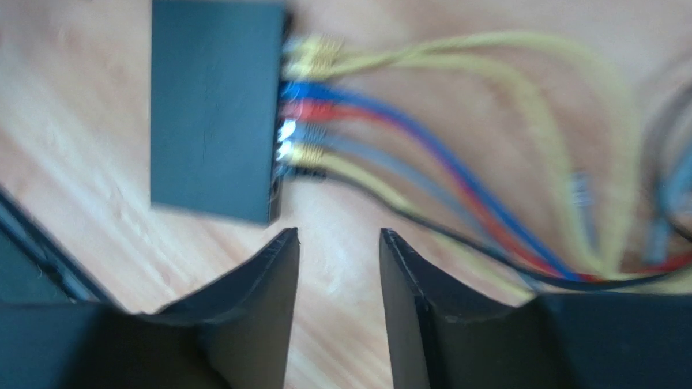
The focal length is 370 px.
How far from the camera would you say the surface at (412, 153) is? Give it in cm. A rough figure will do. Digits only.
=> 26
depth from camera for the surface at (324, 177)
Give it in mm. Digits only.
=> 277
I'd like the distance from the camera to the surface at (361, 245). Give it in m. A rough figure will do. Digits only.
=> 0.28
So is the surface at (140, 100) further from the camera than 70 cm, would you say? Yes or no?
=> No
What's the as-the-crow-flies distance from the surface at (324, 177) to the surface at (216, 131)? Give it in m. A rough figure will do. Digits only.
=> 0.08
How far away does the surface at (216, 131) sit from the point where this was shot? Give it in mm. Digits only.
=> 262
